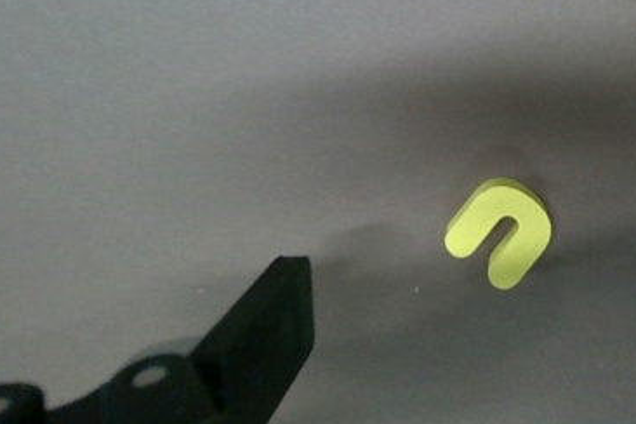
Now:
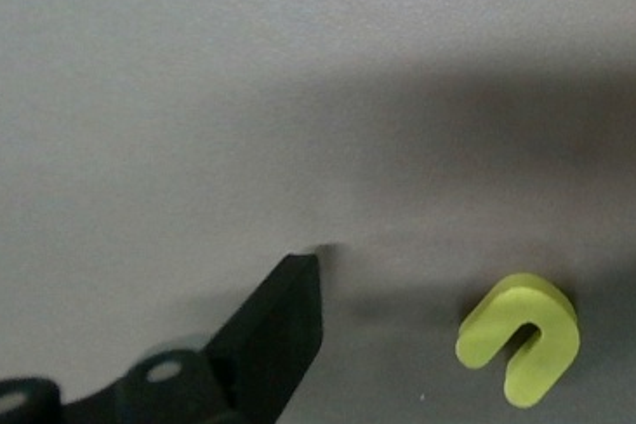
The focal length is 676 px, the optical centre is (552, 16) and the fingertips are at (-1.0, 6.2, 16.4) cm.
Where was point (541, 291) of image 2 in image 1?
[516, 189]
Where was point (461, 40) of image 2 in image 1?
out of view
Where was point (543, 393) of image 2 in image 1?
[520, 277]
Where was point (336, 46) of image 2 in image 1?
out of view
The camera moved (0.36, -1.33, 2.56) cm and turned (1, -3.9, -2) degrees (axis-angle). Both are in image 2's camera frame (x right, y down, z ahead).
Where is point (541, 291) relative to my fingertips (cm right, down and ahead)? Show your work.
Same point in image 1: (516, 189)
Lens distortion: small
With the camera's turn undone = (516, 189) rotated by (-1, 3.9, 2) degrees = (556, 201)
Shift in y = 201 − 291 = -90 px
Pixels from centre = 201 − 16 = 185 px
Depth = (focal length × move down − pixels from centre × move ahead) ÷ shift = (676 × (-1.33) − 185 × 2.56) ÷ (-90) = (-899.08 − 473.6) ÷ (-90) = -1372.68 ÷ (-90) = 15.3 cm
Right of the camera = (x − centre x) × depth ÷ focal length = (541 − 552) × 15.3 ÷ 676 = -0.2 cm
Down from the camera = (y − centre y) × depth ÷ focal length = (291 − 16) × 15.3 ÷ 676 = 6.2 cm
From the fingertips = (right, down, depth) − fingertips = (-0.2, 6.2, 15.3) − (-1.0, 6.2, 16.4) = (0.8, 0.0, -1.1) cm
Would closing now pinch that exact spot? yes
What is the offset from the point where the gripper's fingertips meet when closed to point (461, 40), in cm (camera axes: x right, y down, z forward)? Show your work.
Same point in image 1: out of view, so can't triangulate
Depth by eye ≈ 15.3 cm
Right of the camera = (x − centre x) × depth ÷ focal length = (461 − 552) × 15.3 ÷ 676 = -2.1 cm
Down from the camera = (y − centre y) × depth ÷ focal length = (40 − 16) × 15.3 ÷ 676 = 0.5 cm
From the fingertips = (right, down, depth) − fingertips = (-2.1, 0.5, 15.3) − (-1.0, 6.2, 16.4) = (-1.1, -5.7, -1.1) cm
Would closing now pinch that exact spot? no
